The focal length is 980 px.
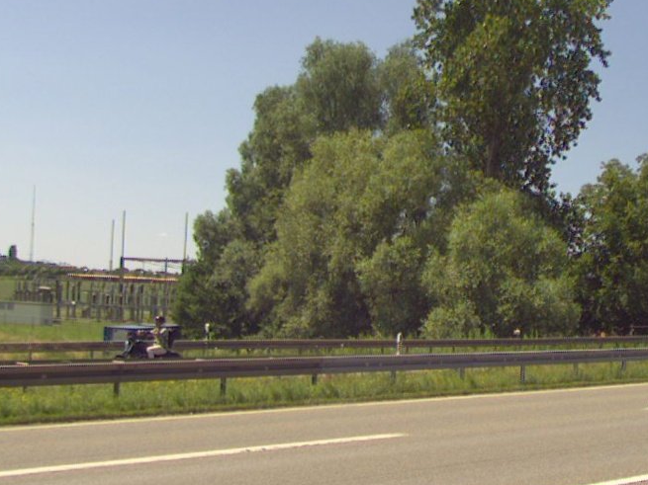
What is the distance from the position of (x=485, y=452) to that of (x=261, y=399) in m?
6.20

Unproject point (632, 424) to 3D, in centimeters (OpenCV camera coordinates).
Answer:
(432, 244, 1350)

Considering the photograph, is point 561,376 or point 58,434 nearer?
point 58,434

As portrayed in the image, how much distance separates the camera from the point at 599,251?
6678 cm

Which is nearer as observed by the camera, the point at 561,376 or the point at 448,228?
the point at 561,376

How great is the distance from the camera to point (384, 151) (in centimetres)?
5792

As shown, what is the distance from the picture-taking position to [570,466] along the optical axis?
9688mm

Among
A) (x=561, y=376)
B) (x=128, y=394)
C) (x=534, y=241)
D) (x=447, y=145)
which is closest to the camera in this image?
(x=128, y=394)

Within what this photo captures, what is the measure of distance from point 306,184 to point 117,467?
4755cm

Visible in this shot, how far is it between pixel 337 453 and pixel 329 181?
47.6 metres

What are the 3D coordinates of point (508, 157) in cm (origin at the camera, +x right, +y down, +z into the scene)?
(1137, -502, 6071)

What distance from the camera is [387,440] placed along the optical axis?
11763 millimetres

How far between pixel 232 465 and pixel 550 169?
54017 millimetres

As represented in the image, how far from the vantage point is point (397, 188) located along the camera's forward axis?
5315cm

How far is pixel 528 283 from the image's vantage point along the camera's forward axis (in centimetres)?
4849

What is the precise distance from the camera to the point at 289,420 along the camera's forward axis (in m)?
14.0

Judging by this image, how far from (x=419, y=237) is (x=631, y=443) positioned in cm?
4295

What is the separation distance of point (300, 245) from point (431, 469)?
47.6 m

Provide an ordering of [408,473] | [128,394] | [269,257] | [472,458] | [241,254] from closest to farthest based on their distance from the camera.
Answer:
[408,473]
[472,458]
[128,394]
[269,257]
[241,254]

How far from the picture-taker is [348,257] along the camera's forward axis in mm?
53620

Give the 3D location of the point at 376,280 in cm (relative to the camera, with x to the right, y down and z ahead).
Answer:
(306, 211, 5690)

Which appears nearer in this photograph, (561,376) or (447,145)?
(561,376)

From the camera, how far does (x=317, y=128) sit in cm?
6543
